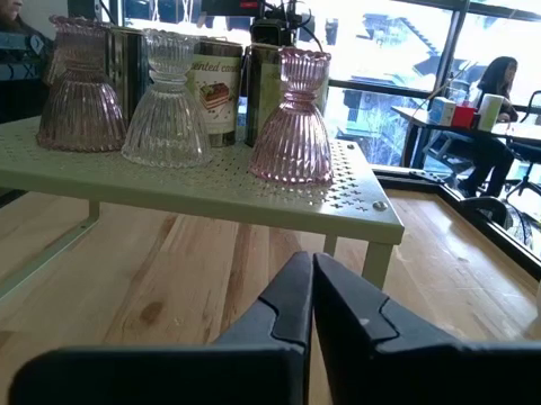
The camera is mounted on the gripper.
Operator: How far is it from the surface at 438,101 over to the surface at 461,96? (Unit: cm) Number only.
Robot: 16.9
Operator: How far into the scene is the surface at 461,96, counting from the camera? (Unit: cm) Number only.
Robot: 232.5
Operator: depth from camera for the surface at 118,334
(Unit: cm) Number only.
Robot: 30.4
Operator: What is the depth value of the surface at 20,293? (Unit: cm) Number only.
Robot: 33.8
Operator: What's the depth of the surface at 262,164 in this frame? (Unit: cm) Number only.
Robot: 25.0
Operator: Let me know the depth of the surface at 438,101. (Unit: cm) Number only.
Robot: 230.1
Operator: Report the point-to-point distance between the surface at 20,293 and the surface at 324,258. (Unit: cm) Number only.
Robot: 34.8
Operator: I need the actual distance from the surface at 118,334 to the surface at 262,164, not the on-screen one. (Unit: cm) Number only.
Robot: 18.9
